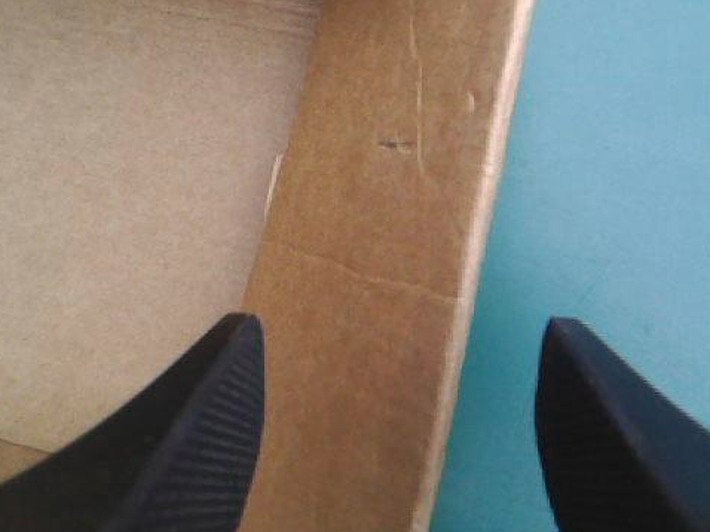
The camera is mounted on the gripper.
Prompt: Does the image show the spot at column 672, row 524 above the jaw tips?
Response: No.

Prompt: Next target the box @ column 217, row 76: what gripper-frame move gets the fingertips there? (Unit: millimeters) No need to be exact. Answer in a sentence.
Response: For the jaws to reach the box, they need to travel 65 mm left, 12 mm up and 160 mm forward.

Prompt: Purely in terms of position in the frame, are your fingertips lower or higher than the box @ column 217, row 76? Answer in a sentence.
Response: In the frame, the fingertips appear lower than the box @ column 217, row 76.

